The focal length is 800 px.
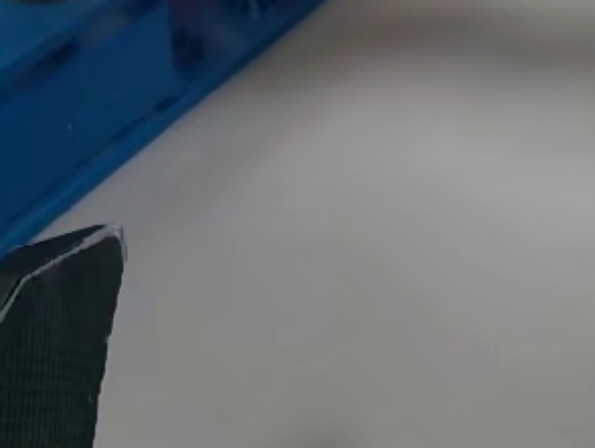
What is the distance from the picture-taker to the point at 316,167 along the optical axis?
0.199m

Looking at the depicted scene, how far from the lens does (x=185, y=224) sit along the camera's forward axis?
0.188 metres

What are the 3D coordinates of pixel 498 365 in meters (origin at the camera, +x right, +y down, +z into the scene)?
(0.040, 0.028, 0.160)

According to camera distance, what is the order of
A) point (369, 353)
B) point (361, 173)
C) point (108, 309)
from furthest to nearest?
1. point (361, 173)
2. point (369, 353)
3. point (108, 309)

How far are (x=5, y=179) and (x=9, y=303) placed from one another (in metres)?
0.106

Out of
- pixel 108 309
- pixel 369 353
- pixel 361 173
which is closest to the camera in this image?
pixel 108 309

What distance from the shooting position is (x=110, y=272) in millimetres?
97

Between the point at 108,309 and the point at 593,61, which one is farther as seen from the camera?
the point at 593,61

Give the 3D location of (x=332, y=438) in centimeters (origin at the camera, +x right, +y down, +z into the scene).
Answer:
(0.7, 4.0, 15.0)

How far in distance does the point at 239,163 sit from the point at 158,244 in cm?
3.1

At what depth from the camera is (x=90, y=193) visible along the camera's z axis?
194 mm

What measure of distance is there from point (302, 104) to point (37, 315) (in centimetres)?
14.7

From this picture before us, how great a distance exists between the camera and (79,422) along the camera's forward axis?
8.6 centimetres

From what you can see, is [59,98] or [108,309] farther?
[59,98]

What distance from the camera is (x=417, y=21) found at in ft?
0.790

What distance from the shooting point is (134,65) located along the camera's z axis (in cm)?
18.8

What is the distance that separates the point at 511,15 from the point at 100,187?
0.136 metres

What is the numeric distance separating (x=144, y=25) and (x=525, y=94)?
0.343 feet

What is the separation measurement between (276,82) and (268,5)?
0.029 m

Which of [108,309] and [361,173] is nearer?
[108,309]

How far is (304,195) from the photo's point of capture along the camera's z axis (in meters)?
0.193

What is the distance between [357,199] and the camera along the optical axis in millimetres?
192

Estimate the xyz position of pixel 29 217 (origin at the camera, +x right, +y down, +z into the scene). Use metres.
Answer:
(-0.059, -0.002, 0.180)
